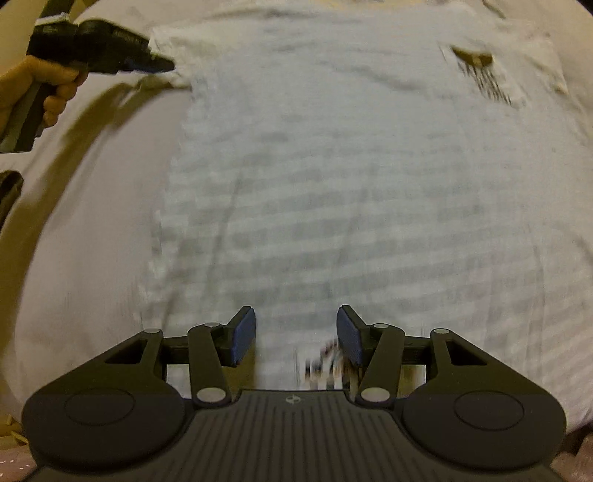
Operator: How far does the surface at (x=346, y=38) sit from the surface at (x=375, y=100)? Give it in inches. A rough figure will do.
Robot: I'd say 4in.
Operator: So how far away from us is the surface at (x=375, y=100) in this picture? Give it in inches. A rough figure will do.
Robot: The depth is 8in.
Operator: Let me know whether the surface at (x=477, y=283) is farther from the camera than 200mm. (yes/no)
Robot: no
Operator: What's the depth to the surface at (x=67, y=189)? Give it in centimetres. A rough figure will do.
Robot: Close to 22cm.
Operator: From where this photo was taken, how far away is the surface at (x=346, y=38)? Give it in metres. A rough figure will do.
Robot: 0.23m, roughly.
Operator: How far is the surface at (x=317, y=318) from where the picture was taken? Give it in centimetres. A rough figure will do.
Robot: The camera is 14cm from the surface at (x=317, y=318).
